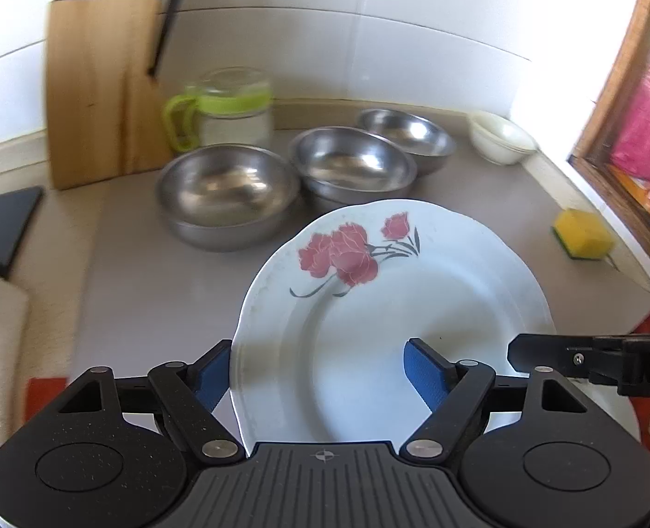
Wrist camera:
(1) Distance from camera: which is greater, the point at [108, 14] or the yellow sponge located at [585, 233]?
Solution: The yellow sponge located at [585, 233] is more distant.
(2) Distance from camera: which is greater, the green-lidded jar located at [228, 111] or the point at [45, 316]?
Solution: The green-lidded jar located at [228, 111] is more distant.
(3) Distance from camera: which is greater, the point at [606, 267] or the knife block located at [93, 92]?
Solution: The point at [606, 267] is more distant.
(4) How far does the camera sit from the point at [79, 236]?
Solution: About 27.9 centimeters.
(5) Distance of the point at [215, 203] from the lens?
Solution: It's about 29.1 centimeters away.
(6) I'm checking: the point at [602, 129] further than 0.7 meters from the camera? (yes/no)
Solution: no
